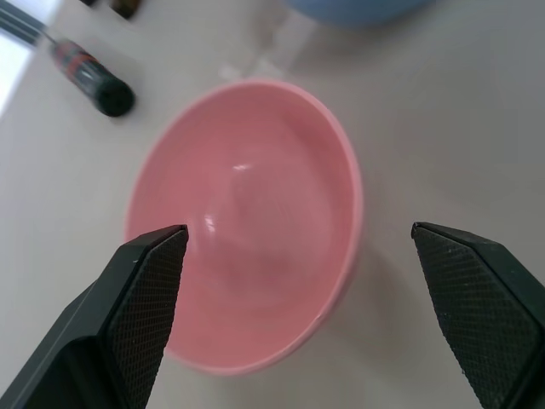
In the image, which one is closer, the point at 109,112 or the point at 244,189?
the point at 244,189

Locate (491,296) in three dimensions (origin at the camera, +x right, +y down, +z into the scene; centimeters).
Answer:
(4.4, 1.8, 6.7)

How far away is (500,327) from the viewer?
6.5 centimetres

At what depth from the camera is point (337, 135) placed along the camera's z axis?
139mm

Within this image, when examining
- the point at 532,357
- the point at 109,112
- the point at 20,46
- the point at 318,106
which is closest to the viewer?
the point at 532,357

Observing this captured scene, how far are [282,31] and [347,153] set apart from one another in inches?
6.46

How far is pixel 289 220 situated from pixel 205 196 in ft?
0.20

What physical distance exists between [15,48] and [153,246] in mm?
907

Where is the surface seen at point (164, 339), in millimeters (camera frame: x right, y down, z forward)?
(-26, 33, 82)

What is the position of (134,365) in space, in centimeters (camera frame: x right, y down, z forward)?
(-2.7, 3.1, 6.4)

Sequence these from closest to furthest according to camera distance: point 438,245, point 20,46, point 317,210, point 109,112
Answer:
point 438,245 < point 317,210 < point 109,112 < point 20,46

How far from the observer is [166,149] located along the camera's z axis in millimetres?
208

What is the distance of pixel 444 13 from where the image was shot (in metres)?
0.18

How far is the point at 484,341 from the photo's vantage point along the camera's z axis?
0.07m

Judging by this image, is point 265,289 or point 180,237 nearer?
point 180,237

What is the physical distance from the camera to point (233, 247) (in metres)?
0.21

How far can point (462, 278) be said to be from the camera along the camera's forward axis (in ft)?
0.25

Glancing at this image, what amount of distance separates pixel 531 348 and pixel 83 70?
0.42 meters

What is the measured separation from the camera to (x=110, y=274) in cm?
6.7

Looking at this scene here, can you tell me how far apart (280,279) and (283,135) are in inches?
3.27

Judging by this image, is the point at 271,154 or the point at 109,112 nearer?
the point at 271,154

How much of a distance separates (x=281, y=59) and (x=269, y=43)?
0.02 meters

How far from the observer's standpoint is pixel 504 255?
72 mm
